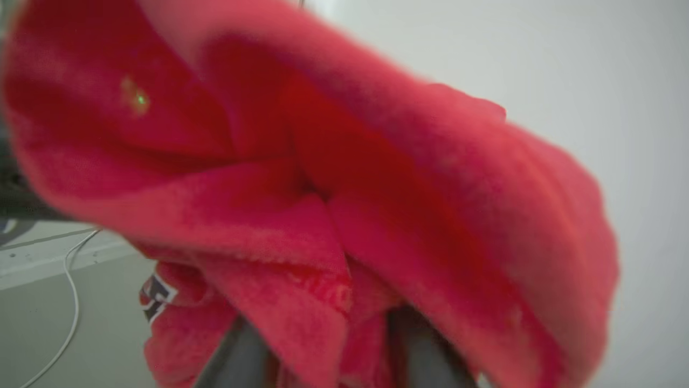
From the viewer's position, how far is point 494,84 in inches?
22.19

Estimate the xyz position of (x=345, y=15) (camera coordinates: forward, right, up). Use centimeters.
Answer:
(84.7, 0.3, 55.2)

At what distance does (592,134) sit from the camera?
0.450m

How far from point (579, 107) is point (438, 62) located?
315mm

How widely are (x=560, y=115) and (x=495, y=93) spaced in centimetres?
13.0

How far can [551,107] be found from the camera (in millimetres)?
493

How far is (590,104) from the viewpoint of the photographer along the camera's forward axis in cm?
44.9

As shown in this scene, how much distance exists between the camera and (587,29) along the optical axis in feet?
1.439

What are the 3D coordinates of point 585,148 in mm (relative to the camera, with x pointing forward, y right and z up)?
(459, 429, 83)

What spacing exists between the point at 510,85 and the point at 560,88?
8.9 centimetres

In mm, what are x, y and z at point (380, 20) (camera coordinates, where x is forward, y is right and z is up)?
(757, 98, 480)

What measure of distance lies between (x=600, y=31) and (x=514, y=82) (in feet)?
0.473

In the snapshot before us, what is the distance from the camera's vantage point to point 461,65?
2.000ft

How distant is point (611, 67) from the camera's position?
16.63 inches

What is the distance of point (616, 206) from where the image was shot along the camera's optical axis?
1.416 feet

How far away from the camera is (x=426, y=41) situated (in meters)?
0.665

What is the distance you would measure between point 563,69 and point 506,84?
9.7 centimetres
